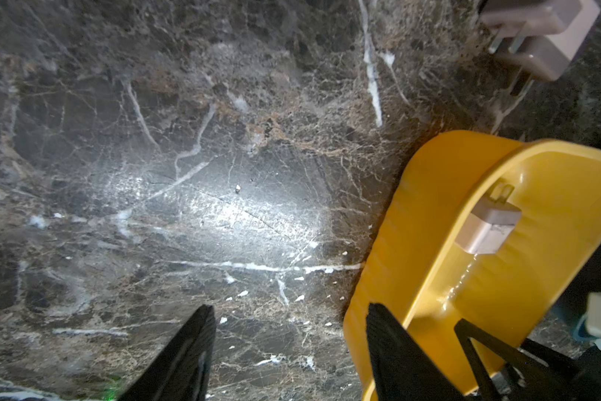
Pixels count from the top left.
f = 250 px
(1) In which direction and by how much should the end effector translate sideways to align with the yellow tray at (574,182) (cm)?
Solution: 21.3 right
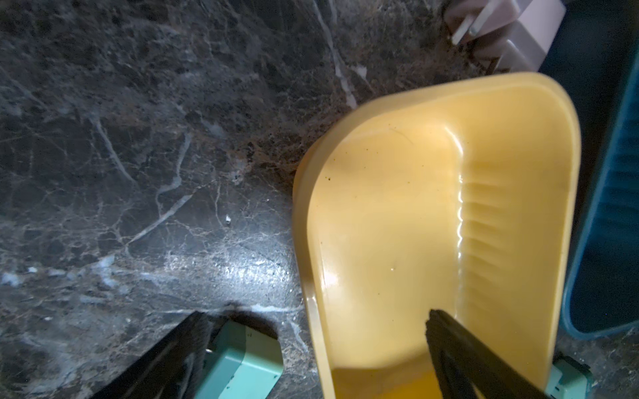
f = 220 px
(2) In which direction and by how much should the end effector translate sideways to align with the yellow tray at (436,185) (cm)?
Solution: 9.7 right
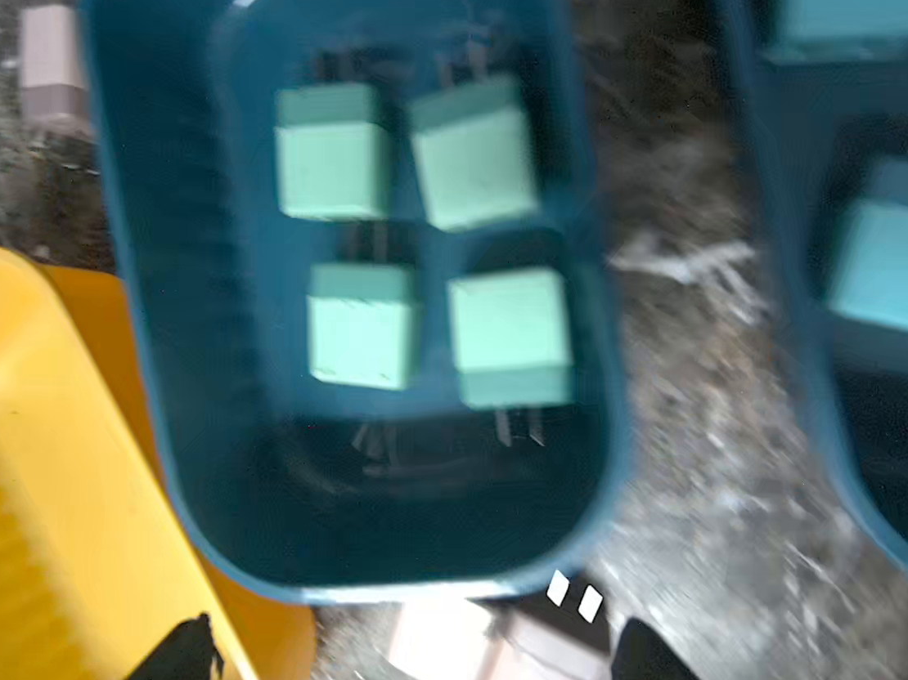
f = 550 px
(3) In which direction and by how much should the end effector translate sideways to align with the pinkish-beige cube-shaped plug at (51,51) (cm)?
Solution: 15.2 left
